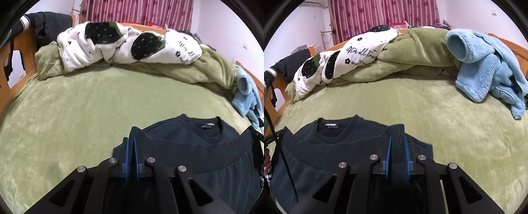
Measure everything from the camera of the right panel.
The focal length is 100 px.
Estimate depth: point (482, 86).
0.245 m

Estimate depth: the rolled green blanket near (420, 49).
0.339 m

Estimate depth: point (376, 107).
0.310 m

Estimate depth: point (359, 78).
0.447 m

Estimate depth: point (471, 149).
0.168 m

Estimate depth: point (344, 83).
0.492 m

